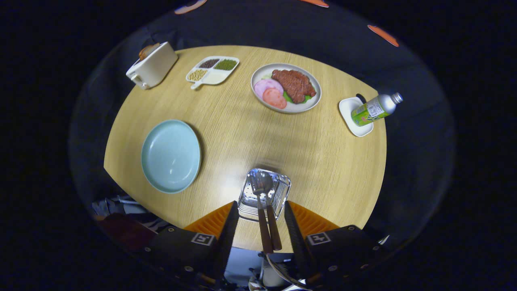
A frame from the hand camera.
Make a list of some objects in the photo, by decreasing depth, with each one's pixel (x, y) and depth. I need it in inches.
white divided dish: [346, 106], 12.8 in
white divided dish: [213, 76], 12.6 in
white oval plate: [291, 108], 12.5 in
tomato slice: [272, 96], 12.3 in
brown meat: [296, 84], 11.9 in
light blue plate: [171, 157], 11.3 in
silver metal tray: [247, 201], 11.1 in

